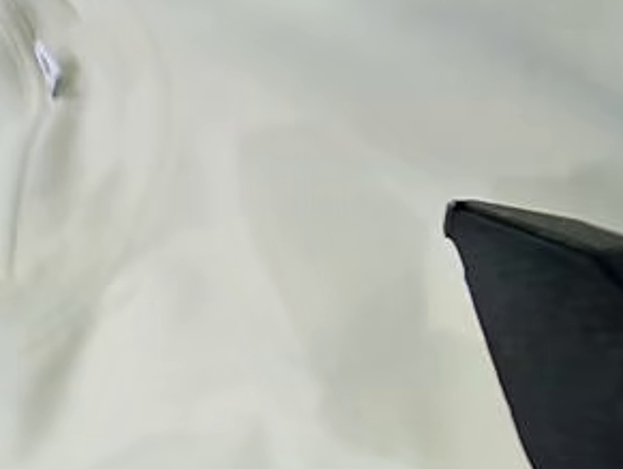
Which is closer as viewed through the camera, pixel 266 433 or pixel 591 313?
pixel 591 313

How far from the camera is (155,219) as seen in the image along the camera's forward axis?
0.615ft

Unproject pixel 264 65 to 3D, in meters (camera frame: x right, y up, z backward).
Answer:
(-0.013, 0.046, -0.175)

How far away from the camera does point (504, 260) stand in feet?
0.289

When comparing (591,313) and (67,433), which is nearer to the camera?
(591,313)

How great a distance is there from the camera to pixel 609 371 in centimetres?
6.9

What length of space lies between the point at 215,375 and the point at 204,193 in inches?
1.97

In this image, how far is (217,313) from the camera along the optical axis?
0.172 m

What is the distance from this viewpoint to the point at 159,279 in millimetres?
183

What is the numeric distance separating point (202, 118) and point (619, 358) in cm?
14.0

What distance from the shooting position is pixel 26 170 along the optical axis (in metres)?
0.220

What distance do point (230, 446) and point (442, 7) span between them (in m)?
0.117

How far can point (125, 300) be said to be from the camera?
0.188 metres

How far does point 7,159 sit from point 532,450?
0.207m

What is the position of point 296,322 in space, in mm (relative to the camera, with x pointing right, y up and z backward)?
(-4, -21, -160)

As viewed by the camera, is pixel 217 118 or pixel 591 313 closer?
pixel 591 313

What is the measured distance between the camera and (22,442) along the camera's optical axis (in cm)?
19.9

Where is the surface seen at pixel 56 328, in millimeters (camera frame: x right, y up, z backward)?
(-82, -30, -199)

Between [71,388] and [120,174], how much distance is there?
68mm

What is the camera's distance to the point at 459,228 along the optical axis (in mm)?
100
